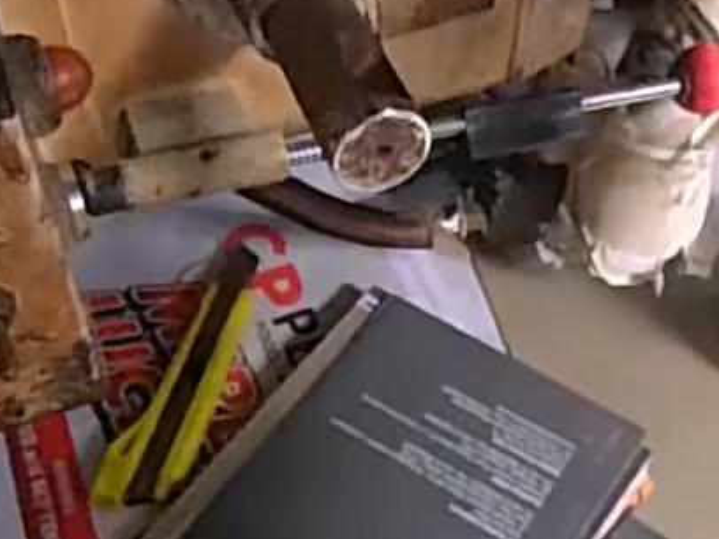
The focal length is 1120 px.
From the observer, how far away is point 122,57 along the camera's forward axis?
1.287 ft

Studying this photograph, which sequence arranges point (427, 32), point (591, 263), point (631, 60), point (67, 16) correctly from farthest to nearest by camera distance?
point (591, 263)
point (631, 60)
point (427, 32)
point (67, 16)

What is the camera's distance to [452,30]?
43.8 cm

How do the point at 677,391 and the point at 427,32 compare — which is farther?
the point at 677,391

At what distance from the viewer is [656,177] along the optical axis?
20.51 inches

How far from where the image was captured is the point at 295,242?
25.36 inches

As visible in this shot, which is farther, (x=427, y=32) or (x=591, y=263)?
(x=591, y=263)

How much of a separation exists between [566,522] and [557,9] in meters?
0.228

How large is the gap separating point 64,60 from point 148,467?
27.7 centimetres

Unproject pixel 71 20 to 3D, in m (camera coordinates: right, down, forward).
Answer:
(-0.097, -0.084, 0.371)

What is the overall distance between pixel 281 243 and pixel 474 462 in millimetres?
181

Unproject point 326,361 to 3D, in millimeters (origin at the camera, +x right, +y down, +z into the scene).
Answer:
(-17, 48, 573)

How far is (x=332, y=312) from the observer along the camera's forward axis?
59.8 cm

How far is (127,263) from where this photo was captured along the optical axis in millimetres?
654

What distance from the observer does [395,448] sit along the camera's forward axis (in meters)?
0.537

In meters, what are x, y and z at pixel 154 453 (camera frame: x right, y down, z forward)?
(-0.102, 0.092, 0.553)

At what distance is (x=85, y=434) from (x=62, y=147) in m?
0.206

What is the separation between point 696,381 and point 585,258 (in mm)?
91

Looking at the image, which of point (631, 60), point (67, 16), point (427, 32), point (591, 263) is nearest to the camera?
point (67, 16)

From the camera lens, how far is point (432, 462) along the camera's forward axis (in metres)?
0.532

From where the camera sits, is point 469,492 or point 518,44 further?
point 469,492

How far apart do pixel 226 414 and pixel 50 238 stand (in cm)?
28.1

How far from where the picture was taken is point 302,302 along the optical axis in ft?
2.021
